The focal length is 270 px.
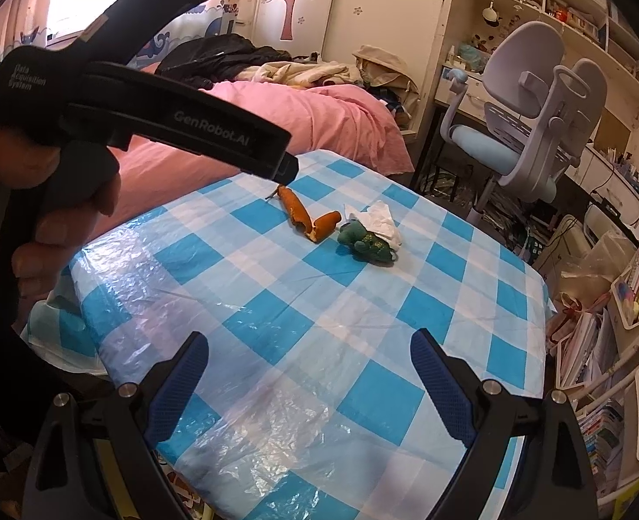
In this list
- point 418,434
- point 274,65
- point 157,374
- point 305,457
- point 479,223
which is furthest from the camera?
point 479,223

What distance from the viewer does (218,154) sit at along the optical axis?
0.251ft

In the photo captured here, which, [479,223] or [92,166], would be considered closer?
[92,166]

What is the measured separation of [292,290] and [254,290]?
3.5 cm

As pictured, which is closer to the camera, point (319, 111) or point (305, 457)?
point (305, 457)

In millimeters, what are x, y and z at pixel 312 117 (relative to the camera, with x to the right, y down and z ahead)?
(-13, -323, 548)

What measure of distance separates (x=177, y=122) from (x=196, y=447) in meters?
0.175

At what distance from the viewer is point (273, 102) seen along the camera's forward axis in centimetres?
56.6

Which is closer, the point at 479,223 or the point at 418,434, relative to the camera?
the point at 418,434

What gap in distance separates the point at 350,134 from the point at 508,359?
58.6cm

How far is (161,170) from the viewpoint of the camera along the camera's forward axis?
307 millimetres

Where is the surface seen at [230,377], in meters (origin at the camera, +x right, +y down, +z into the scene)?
(-0.063, 0.084, 0.171)

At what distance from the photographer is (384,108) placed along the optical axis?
0.746 metres

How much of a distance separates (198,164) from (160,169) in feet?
0.192

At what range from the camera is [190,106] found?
6.6 centimetres

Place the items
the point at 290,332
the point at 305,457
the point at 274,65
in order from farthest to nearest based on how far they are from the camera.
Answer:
1. the point at 274,65
2. the point at 290,332
3. the point at 305,457

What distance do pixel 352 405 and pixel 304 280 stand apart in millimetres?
127

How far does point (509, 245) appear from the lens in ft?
4.108

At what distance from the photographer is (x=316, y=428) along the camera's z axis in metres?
0.155

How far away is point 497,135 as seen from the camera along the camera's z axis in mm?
568

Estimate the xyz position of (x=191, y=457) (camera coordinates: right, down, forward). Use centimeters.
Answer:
(-7.9, 12.4, 11.9)

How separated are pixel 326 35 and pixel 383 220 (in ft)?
4.628

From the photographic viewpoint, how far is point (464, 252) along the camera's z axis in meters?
0.352
